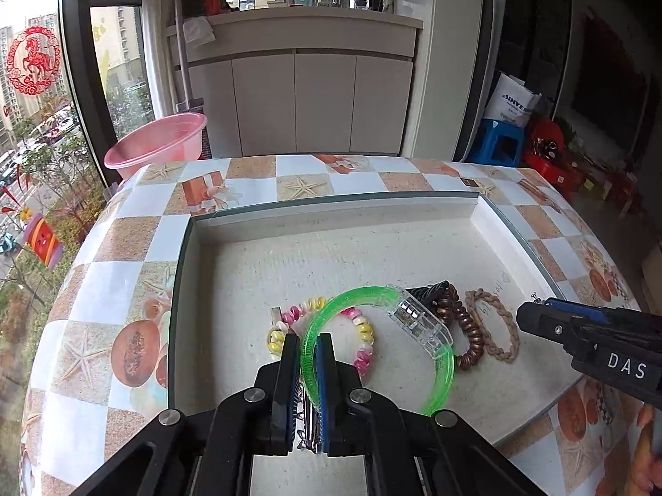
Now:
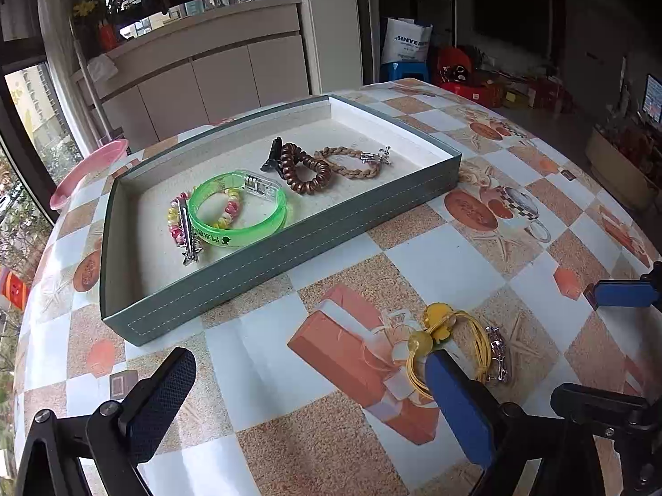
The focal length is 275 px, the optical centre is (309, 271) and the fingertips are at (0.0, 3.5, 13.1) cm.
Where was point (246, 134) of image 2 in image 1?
[376, 213]
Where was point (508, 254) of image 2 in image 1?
[579, 469]
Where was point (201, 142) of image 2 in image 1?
[319, 208]
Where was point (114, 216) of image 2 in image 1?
[185, 284]
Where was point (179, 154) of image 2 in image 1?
[287, 215]
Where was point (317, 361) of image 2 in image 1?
out of view
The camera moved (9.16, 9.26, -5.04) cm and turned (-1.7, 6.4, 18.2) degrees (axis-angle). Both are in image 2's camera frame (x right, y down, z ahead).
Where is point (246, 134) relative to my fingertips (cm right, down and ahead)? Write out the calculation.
Match in image 1: (376, 213)
Lens distortion: too large to triangulate
Depth by eye ≈ 29.5 cm
Right of the camera ≈ -7.5 cm
Down from the camera ≈ -16.4 cm
Offset = (right, down, depth) − fingertips = (-7.5, -16.4, 29.5) − (0.0, 3.5, 13.1) = (-7.5, -19.9, 16.4) cm
Between the fingers? no
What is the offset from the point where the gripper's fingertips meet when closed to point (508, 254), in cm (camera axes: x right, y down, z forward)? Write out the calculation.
Match in image 1: (579, 469)
Lens distortion: too large to triangulate
Depth by eye ≈ 16.6 cm
Right of the camera ≈ 14.9 cm
Down from the camera ≈ -1.2 cm
Offset = (right, down, depth) − fingertips = (14.9, -1.2, 16.6) − (0.0, 3.5, 13.1) = (14.9, -4.7, 3.5) cm
Between the fingers? no
